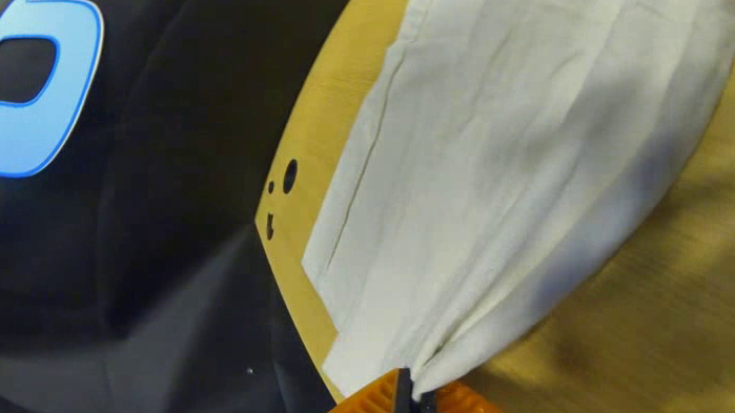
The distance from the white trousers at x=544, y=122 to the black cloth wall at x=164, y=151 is 0.53 m.
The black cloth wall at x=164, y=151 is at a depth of 0.47 m.
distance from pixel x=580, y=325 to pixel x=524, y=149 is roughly 0.10 m
